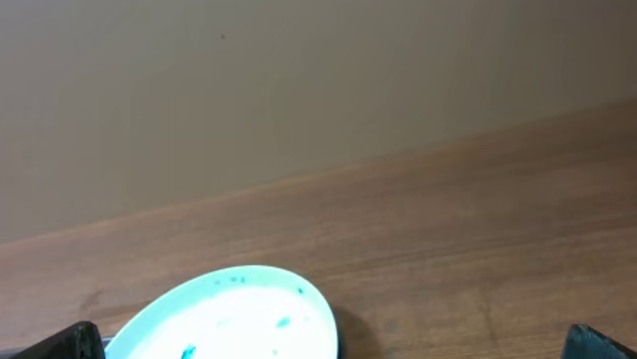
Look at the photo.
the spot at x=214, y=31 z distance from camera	55.6 centimetres
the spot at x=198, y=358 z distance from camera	35.2 centimetres
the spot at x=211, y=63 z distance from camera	57.4 centimetres
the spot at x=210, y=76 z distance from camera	58.1 centimetres
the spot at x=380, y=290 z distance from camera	39.1 centimetres
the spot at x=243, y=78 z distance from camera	58.1 centimetres
